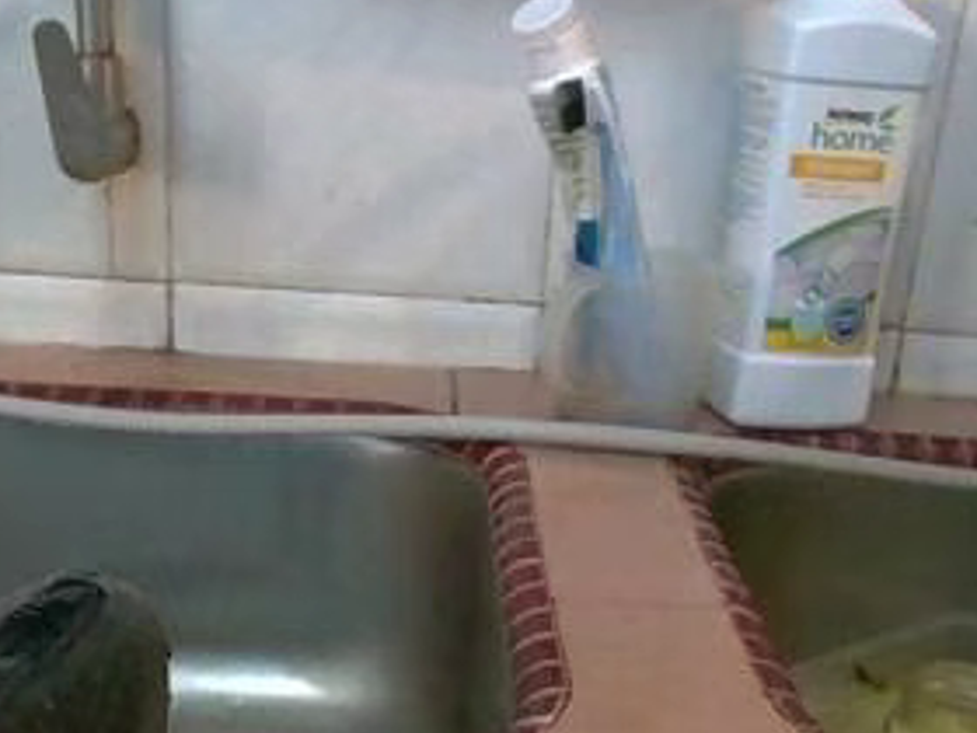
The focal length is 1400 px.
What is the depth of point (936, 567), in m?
0.68
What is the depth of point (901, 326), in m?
0.74
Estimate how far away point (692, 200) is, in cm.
71.3
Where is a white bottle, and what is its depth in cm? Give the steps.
Pixel: (842, 61)
Edge pixels: (733, 162), (902, 190)
Apparent size = sqrt((902 - 733)^2 + (190 - 162)^2) = 171 px
Physical size ≈ 7.9 cm
Distance = focal length * physical size / apparent size = 1400 * 7.9 / 171 = 64.7 cm
